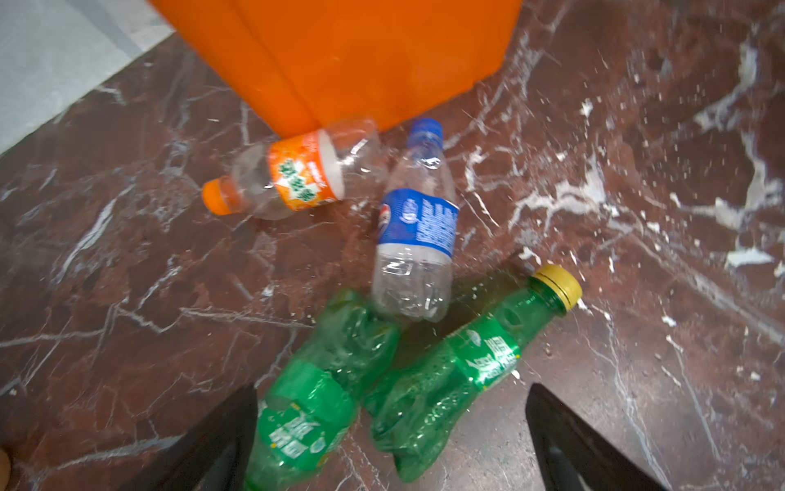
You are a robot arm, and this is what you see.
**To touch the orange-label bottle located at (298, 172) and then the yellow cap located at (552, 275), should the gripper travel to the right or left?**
right

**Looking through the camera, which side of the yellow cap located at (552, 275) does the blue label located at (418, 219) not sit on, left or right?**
right

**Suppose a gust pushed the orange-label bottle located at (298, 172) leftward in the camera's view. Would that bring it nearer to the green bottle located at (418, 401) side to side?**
no

